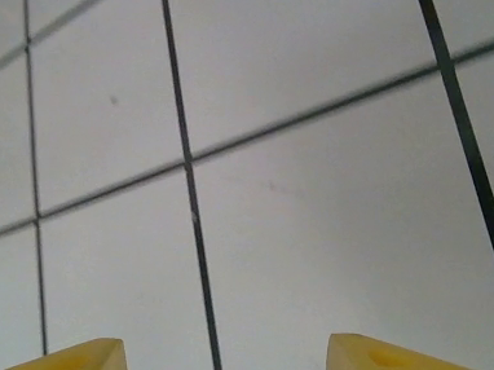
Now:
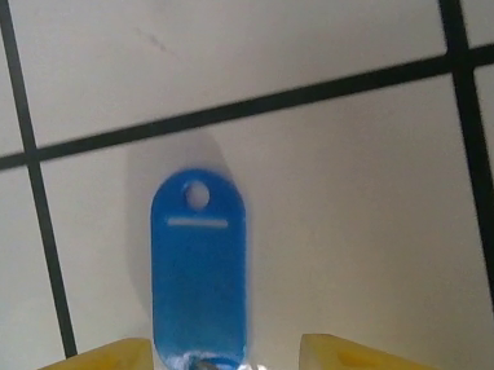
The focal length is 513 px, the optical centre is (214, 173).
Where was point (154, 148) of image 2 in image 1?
out of view
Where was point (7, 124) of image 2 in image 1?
out of view
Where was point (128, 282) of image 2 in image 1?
out of view
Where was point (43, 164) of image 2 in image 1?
out of view
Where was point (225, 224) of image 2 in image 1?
out of view
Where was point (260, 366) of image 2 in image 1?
out of view
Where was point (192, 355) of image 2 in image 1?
out of view
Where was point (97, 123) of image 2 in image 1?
out of view
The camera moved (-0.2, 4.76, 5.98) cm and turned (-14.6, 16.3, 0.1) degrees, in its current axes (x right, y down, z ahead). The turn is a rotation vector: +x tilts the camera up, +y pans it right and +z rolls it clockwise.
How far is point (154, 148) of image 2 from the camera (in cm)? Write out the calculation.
Match in image 1: out of view, so can't triangulate
Depth by eye ≈ 11.7 cm
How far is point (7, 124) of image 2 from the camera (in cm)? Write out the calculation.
Match in image 1: out of view, so can't triangulate
Depth by eye ≈ 13.1 cm
